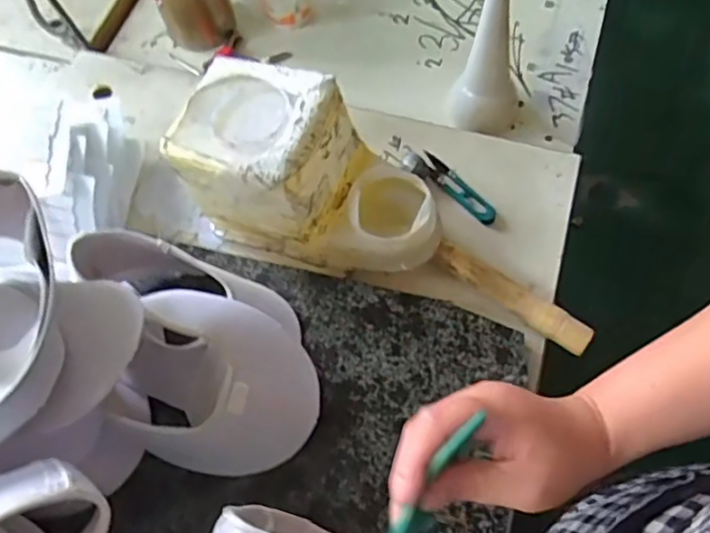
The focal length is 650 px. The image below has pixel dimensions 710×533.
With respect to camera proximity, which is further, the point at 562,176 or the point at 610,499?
the point at 562,176

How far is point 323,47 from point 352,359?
37.9 cm

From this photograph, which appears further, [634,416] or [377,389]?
[377,389]

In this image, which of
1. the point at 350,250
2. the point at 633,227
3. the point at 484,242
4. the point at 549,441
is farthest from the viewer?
the point at 633,227

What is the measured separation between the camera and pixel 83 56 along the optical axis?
2.327ft

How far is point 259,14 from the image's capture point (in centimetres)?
76.8

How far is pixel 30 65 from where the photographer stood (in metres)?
0.74

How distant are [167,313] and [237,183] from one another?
0.11 m

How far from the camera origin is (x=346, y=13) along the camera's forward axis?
76.7cm

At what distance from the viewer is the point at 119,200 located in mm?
607

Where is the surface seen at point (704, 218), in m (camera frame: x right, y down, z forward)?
(0.783, -0.103, 1.420)

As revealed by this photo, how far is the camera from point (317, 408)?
0.49 meters

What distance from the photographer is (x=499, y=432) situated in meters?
0.33

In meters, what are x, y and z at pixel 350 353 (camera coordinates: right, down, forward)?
(-0.002, 0.074, 0.530)

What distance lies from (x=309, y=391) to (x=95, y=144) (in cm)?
29.0

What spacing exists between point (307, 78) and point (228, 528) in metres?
0.33

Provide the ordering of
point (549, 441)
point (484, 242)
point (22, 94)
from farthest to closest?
point (22, 94) → point (484, 242) → point (549, 441)

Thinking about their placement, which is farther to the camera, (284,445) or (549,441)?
(284,445)

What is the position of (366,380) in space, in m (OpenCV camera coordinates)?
(0.010, 0.095, 0.519)

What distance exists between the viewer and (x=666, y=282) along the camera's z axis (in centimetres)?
145.3

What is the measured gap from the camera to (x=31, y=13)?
0.76 m

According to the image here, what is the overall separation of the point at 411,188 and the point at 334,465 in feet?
0.78

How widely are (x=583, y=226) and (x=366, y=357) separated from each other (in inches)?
42.46
